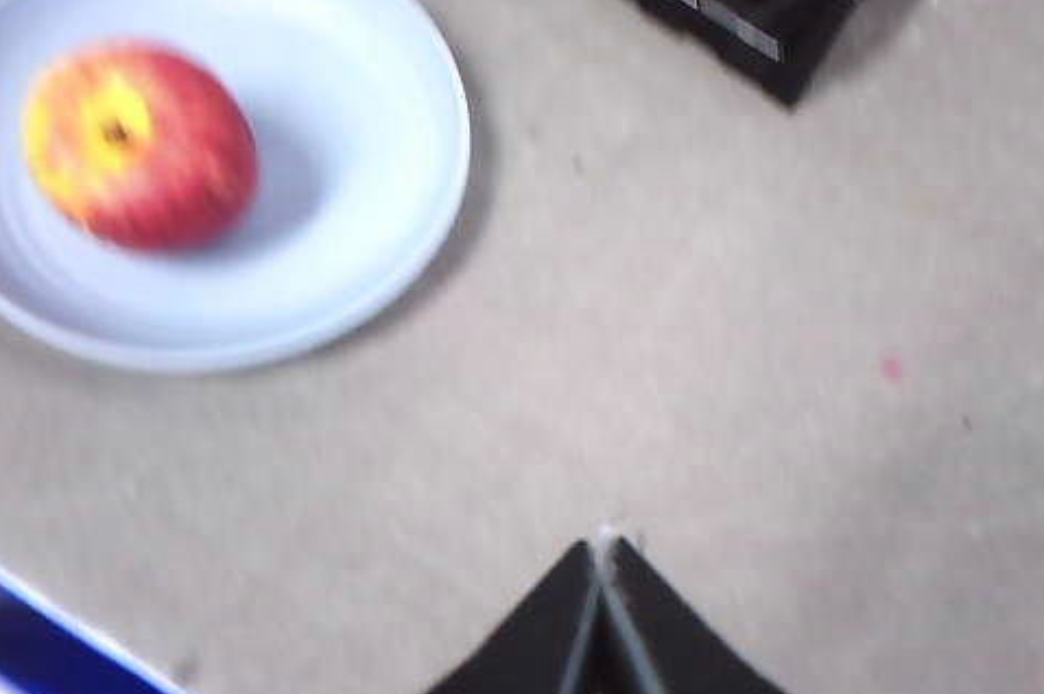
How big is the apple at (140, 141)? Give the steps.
True span ≈ 6.9 cm
Edge pixels: (140, 42), (140, 247)
Apparent span = 247 − 42 = 205 px
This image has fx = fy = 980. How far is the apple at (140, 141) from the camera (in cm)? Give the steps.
Depth = focal length × true span / apparent span = 980 × 6.9 / 205 = 33.0 cm
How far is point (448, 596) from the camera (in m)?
0.35
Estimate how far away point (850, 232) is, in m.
0.43
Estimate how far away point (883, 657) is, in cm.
37.1
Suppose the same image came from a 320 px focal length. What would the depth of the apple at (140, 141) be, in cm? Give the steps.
Depth = focal length × true span / apparent span = 320 × 6.9 / 205 = 10.8 cm
